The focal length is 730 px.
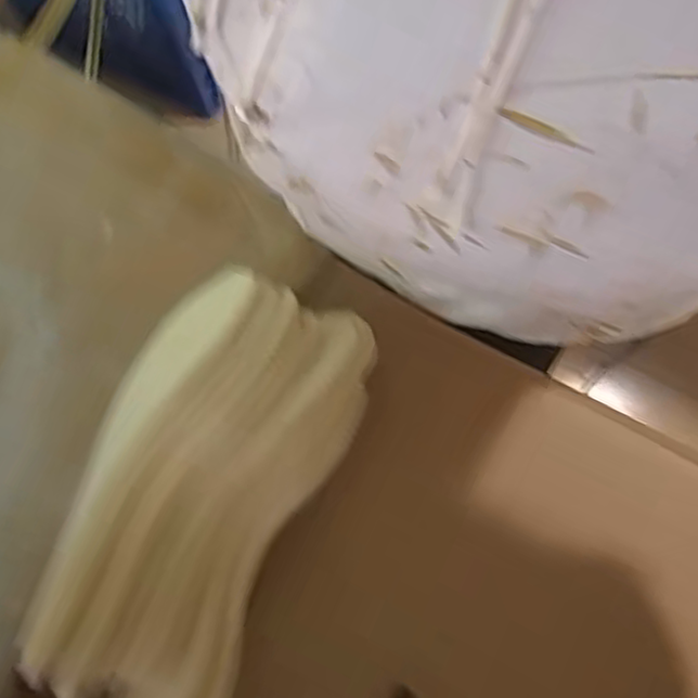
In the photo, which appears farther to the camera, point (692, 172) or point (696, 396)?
point (696, 396)

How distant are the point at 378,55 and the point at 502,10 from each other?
0.172ft

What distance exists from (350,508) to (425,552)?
6.4 centimetres

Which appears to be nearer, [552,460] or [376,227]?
[376,227]

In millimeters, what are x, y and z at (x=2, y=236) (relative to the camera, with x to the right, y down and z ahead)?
(-269, -87, 581)

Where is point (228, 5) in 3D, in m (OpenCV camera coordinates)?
(-0.044, -0.126, 0.276)

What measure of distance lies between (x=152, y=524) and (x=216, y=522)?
0.04 metres

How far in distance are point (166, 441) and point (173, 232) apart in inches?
7.98

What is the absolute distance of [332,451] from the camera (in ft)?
1.57

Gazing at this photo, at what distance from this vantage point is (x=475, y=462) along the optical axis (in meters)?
0.53

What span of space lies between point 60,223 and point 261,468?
27.7 centimetres

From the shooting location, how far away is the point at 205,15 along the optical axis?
28.5cm

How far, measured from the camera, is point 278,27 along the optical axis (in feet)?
0.89

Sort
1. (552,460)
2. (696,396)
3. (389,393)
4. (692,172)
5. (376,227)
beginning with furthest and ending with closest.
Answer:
1. (389,393)
2. (552,460)
3. (696,396)
4. (376,227)
5. (692,172)

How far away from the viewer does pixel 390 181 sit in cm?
29.2

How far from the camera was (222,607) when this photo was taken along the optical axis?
1.500 feet

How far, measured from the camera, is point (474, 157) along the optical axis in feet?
0.83

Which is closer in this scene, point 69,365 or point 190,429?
point 190,429

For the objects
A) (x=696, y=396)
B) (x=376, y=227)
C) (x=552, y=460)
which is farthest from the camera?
(x=552, y=460)

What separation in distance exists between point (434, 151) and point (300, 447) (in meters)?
0.25

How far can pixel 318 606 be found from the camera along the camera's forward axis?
521 mm

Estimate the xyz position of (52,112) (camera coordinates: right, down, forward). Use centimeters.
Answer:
(-23.7, -18.9, 60.1)

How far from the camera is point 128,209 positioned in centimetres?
60.3
